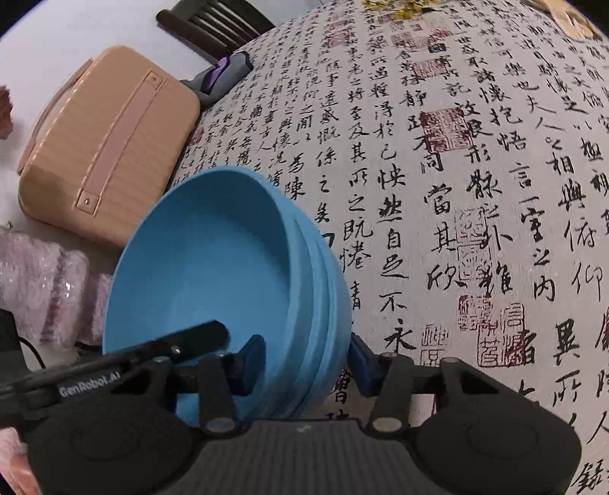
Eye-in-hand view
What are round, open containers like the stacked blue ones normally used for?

They are normally used for holding food or other items.

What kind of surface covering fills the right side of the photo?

A light cloth printed with Chinese calligraphy and red seals

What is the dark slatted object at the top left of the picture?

A dark wooden chair

Can you tell me which is farther away, the spot at (483, 150) or the spot at (153, 57)?

the spot at (153, 57)

How much distance separates the camera from the tan case at (106, 144)? Report lengths in millimetres. A rough figure will do.

300mm

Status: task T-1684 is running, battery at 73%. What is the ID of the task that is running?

The running task's ID is T-1684.

